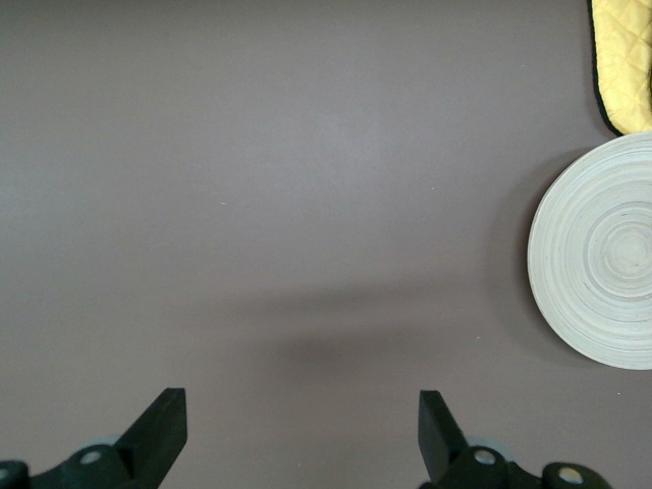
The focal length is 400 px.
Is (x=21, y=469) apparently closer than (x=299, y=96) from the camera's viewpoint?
Yes

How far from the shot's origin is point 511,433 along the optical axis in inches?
21.64

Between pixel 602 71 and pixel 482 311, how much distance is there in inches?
13.22

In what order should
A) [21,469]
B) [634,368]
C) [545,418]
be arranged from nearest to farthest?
[21,469] → [634,368] → [545,418]

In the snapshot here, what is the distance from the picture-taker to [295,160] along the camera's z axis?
1.710 feet

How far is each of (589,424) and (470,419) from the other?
165mm

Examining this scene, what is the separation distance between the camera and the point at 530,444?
0.55 metres

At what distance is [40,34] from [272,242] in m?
0.41

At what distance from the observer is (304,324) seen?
1.775 feet

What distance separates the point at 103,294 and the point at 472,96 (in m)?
0.57

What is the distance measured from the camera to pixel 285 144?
51.9 cm

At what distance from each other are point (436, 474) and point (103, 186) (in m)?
0.56

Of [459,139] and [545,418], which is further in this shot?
[545,418]

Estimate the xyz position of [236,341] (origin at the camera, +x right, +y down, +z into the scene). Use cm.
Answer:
(-12.8, 12.9, 54.7)

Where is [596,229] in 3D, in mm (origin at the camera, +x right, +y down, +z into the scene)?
(342, -25, 501)

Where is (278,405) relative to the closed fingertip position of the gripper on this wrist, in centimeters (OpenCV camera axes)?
(-6.1, 15.9, 39.0)

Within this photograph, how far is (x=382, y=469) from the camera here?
56.0cm

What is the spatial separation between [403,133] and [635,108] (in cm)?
28.4

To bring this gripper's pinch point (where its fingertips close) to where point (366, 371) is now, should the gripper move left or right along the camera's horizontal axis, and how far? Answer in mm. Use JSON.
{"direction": "right", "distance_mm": 62}

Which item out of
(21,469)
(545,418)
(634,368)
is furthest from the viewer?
(545,418)

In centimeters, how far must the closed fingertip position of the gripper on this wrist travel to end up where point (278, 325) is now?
38.5

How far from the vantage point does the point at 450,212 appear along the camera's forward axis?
52.2cm

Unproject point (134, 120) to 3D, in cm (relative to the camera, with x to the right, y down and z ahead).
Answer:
(-25.9, -17.1, 52.3)

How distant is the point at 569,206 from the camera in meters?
0.49

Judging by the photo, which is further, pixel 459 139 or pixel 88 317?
pixel 88 317

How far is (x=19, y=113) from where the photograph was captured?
0.53m

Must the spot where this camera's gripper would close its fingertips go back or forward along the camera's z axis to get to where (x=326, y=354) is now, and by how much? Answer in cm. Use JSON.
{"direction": "forward", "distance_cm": 38.0}
